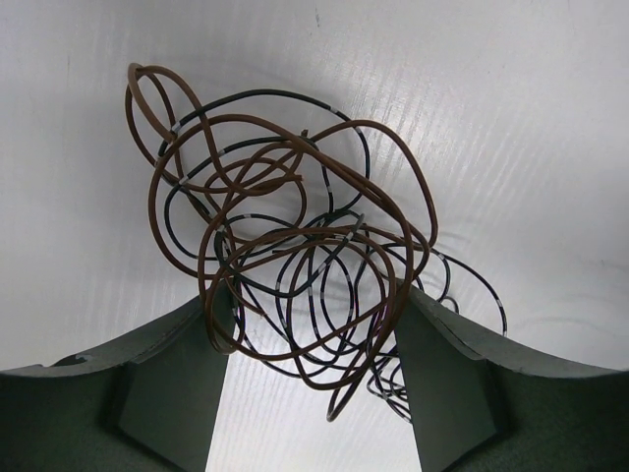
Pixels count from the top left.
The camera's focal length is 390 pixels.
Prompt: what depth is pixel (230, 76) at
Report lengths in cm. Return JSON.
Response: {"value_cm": 12.5}

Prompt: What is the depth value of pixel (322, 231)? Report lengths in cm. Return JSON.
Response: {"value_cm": 13.4}

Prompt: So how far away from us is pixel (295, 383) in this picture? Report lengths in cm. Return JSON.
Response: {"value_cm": 18.6}

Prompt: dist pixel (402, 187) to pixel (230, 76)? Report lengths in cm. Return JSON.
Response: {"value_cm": 7.3}

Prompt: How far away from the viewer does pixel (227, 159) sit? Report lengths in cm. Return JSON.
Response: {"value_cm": 13.2}

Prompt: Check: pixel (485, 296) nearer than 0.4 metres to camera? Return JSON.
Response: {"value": true}

